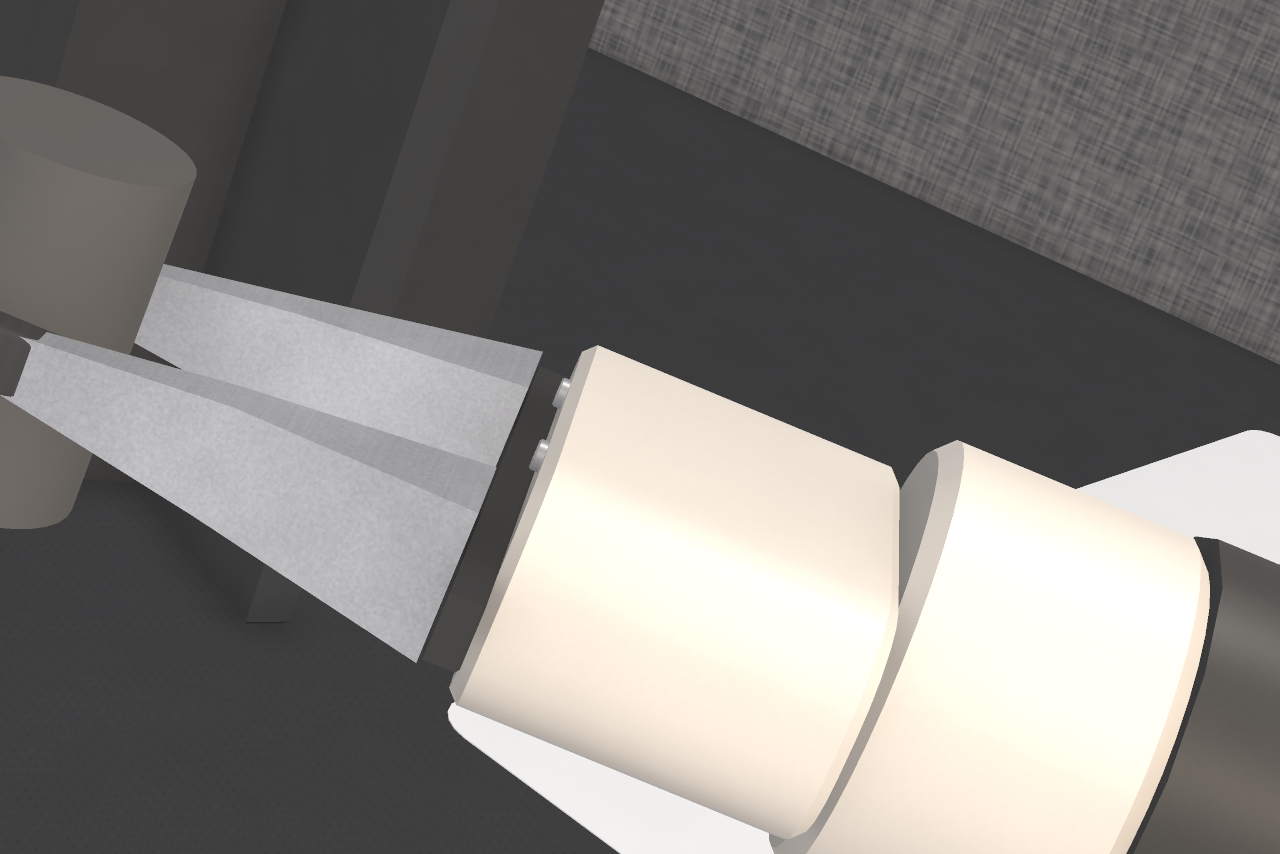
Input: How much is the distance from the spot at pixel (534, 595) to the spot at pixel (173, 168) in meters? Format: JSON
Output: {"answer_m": 0.093}
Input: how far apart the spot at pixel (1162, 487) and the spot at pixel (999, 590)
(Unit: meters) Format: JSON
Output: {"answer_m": 0.427}
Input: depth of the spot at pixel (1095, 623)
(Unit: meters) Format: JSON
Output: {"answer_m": 0.490}
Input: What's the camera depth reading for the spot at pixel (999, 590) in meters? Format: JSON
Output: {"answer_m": 0.489}
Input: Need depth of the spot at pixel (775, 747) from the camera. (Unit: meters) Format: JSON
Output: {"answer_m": 0.476}
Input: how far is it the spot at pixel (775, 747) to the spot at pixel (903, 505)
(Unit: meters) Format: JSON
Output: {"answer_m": 0.068}
